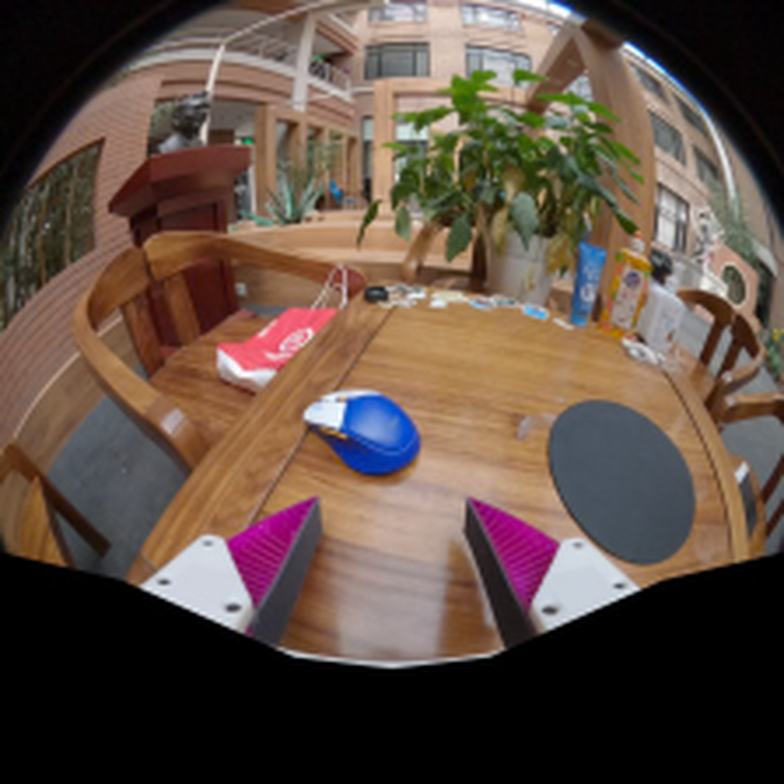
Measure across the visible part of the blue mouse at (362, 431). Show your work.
Real size ≈ 6.1 cm
Edges: (339, 455), (391, 403)
Apparent size = √((391 − 339)² + (455 − 403)²) = 74 px
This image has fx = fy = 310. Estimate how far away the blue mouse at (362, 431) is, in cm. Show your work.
Distance = focal length × real size / apparent size = 310 × 6.1 / 74 = 25.6 cm
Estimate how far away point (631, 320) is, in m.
0.441
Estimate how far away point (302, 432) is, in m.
0.273
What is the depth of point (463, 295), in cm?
56.4
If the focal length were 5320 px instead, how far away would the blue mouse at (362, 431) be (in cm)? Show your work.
Distance = focal length × real size / apparent size = 5320 × 6.1 / 74 = 438.5 cm
